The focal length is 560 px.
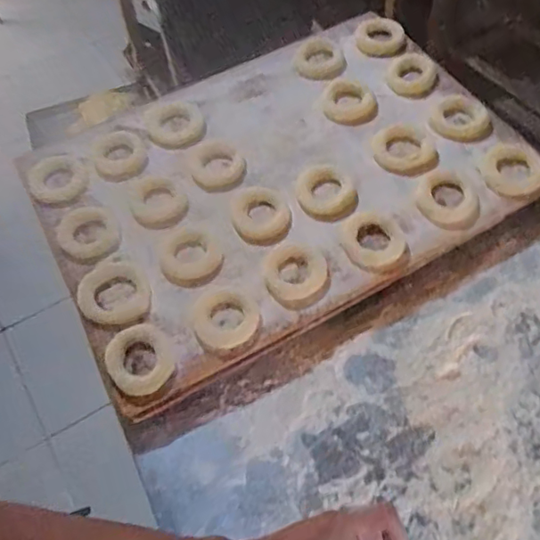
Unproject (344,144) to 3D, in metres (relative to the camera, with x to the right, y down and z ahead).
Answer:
(0.098, -0.165, 0.746)

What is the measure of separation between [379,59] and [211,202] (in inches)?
13.85

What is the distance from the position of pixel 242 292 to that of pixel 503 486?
33.5 centimetres

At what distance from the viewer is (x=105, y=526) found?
428 mm

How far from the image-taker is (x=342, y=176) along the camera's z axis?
719 mm

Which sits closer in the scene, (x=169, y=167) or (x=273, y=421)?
(x=273, y=421)

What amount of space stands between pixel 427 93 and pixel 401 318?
1.102ft

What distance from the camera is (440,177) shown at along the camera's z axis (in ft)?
2.348

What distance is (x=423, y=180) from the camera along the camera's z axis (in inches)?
28.15

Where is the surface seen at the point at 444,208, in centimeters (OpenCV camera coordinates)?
(21.2, -7.4, 68.7)

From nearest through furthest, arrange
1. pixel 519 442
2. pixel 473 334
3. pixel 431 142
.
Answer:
pixel 519 442, pixel 473 334, pixel 431 142

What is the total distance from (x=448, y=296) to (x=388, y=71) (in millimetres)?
351

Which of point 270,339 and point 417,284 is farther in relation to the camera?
point 417,284

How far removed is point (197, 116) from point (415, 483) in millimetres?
540

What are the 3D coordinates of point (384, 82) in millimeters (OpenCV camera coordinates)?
(164, -268, 807)

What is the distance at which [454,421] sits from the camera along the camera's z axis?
1.942 feet

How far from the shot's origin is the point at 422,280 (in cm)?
69.7

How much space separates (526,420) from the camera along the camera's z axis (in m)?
0.594

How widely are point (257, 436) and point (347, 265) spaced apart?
0.215 meters

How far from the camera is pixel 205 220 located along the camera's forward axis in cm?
70.1

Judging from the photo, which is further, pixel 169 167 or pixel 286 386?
pixel 169 167

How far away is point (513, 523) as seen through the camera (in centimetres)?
54.2

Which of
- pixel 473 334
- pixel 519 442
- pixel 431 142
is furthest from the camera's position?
pixel 431 142
